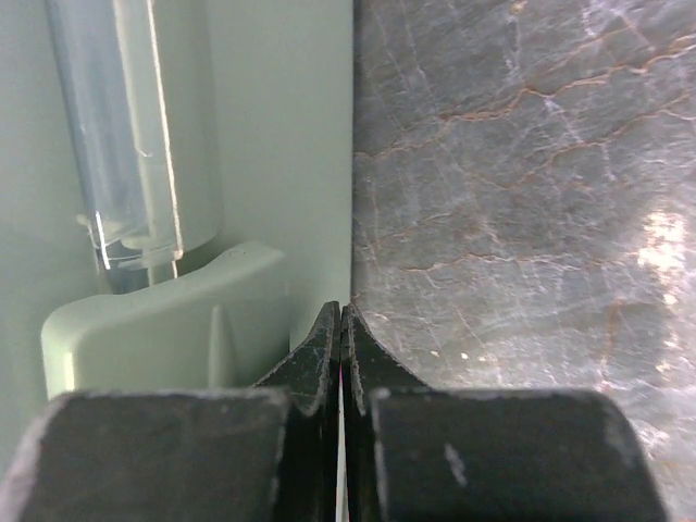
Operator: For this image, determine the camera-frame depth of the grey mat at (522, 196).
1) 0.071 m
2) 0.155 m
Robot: 2)
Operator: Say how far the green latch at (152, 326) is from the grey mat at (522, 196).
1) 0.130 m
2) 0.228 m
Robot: 1)
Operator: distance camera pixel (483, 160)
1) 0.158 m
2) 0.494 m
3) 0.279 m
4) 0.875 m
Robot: 1)
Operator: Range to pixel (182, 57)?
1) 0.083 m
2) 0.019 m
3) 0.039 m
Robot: 1)
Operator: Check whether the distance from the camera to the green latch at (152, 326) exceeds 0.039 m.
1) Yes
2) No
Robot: 1)
